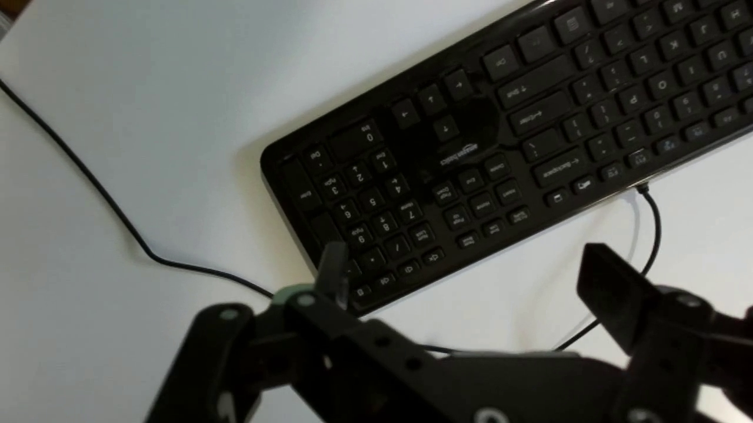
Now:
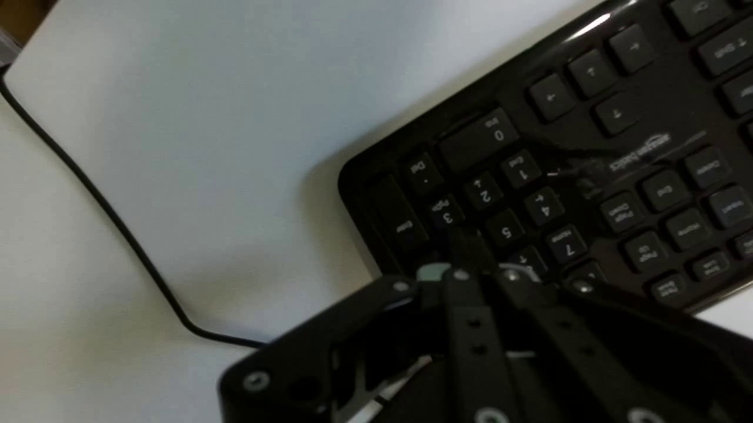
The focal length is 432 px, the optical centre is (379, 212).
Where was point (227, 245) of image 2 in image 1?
[179, 199]
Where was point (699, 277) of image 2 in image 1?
[487, 234]
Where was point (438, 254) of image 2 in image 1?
[328, 214]
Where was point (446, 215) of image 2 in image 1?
[333, 188]
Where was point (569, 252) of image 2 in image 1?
[411, 216]
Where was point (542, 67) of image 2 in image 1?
[401, 92]
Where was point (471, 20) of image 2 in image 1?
[358, 50]
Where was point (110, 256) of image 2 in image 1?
[87, 203]
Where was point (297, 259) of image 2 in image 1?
[232, 211]
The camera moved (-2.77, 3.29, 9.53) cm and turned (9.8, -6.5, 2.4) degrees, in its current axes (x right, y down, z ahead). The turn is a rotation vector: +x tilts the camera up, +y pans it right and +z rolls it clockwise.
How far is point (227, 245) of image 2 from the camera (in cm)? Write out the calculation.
Same point in image 1: (179, 199)
Lens distortion: small
Corrected for the turn = (179, 199) rotated by (-9.8, 6.5, -2.4) degrees = (235, 279)
Parallax in y = 279 - 245 = 34 px
Pixels from centre = 279 - 212 = 67 px
Depth = (focal length * move down - pixels from centre * move ahead) / parallax = (432 * 3.29 - 67 * 9.53) / 34 = (1421.28 - 638.51) / 34 = 782.77 / 34 = 23.0 cm
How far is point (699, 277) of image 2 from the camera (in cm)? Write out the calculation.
Same point in image 1: (487, 234)
Lens distortion: small
Corrected for the turn = (487, 234) rotated by (-9.8, 6.5, -2.4) degrees = (547, 306)
Parallax in x = 547 - 699 = -152 px
Pixels from centre = 547 - 379 = 168 px
Depth = (focal length * move right - pixels from centre * move ahead) / parallax = (432 * (-2.77) - 168 * 9.53) / (-152) = (-1196.64 - 1601.04) / (-152) = -2797.68 / (-152) = 18.4 cm
